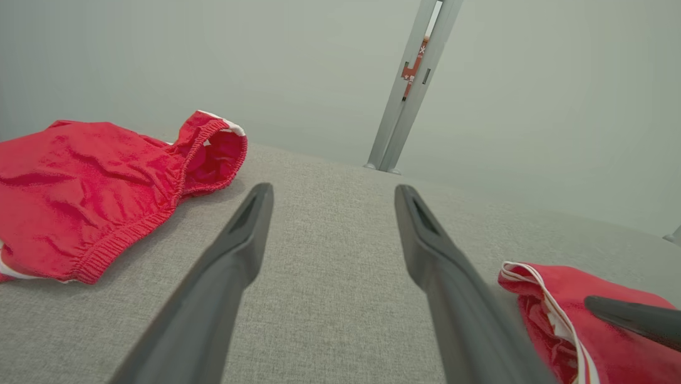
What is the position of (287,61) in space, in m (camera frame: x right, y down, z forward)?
(-0.118, -0.291, 0.661)

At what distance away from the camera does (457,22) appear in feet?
2.099

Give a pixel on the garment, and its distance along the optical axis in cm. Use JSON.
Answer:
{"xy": [643, 376], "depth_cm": 23.5}

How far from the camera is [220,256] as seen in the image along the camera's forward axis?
0.244 ft

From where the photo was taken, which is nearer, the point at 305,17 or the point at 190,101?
the point at 305,17

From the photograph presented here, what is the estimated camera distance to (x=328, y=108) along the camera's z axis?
722mm

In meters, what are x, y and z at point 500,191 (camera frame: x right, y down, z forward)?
(0.437, -0.002, 0.860)

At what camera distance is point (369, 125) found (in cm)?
75.0

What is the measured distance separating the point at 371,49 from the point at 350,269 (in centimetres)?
54.2

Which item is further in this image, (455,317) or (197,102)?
(197,102)

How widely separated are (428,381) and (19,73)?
99.5 centimetres

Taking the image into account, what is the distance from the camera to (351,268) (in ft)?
0.911

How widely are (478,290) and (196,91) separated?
0.758m

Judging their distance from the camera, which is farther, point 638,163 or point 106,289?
point 638,163

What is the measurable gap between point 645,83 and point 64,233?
1102 millimetres

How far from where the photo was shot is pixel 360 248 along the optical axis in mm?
302

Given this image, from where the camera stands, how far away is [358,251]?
0.971ft

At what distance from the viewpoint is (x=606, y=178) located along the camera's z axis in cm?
85.6
